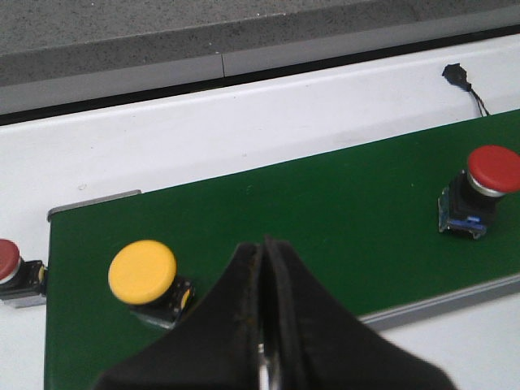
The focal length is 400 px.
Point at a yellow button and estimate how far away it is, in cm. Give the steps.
Position in the image: (143, 268)
Opposite edges: (120, 250), (163, 293)
Size in the image = sqrt((163 - 120)^2 + (293 - 250)^2) = 61 px
True size: about 4.0 cm
Depth = focal length * true size / size in the image = 400 * 4.0 / 61 = 26.2 cm
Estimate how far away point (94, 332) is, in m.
0.28
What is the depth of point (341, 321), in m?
0.07
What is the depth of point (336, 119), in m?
0.49
